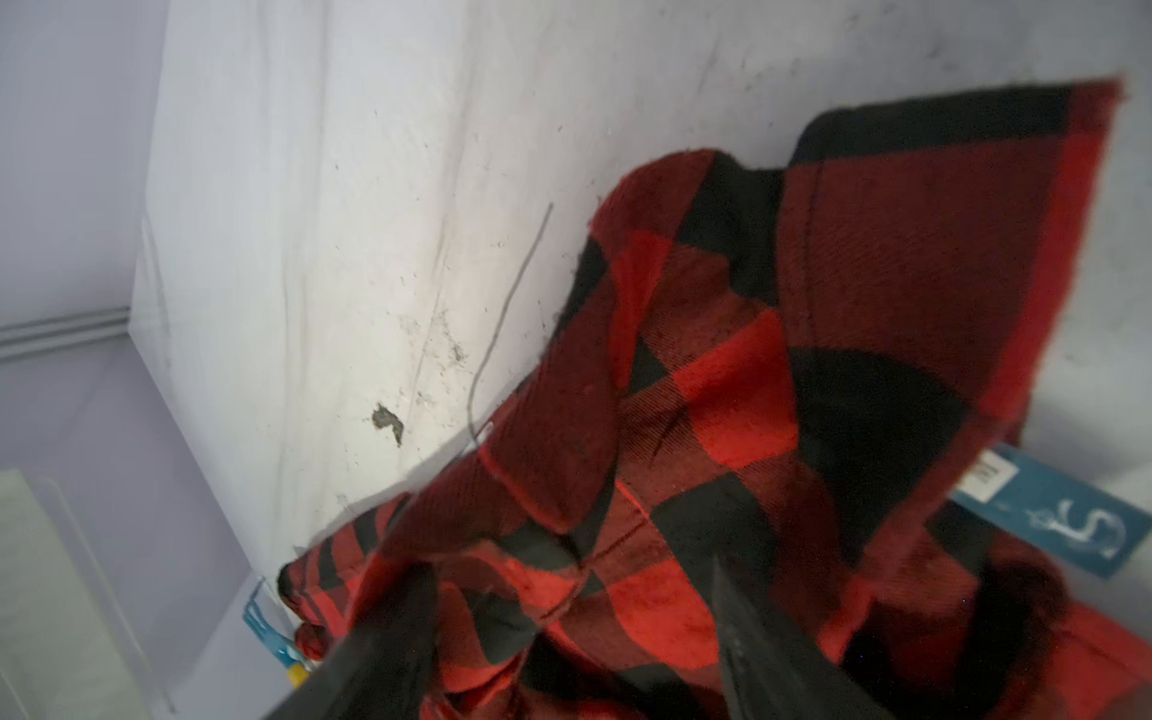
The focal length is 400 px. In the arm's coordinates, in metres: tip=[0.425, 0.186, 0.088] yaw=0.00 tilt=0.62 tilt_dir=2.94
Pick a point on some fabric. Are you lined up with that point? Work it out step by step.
Fabric: at (854, 253)
Where the gripper would land if lowered vertically: (662, 457)
Gap right in the image ~ 0.041 m
Gap up in the image ~ 0.071 m
Image right, in the arm's axes = (cos(yaw), sin(yaw)) = (cos(0.00), sin(0.00)) = (1.000, 0.000)
Image up, in the arm's axes = (-sin(yaw), cos(yaw)) = (0.000, 1.000)
Move = gap right * image right + gap up * image up = 0.041 * (1.000, 0.000) + 0.071 * (0.000, 1.000) = (0.041, 0.071) m
Target = tip + move = (0.425, 0.186) + (0.041, 0.071) = (0.466, 0.257) m
Length of the move = sqrt(0.041**2 + 0.071**2) = 0.082 m
Lined up (within 0.02 m)? 0.082 >= 0.02, so no
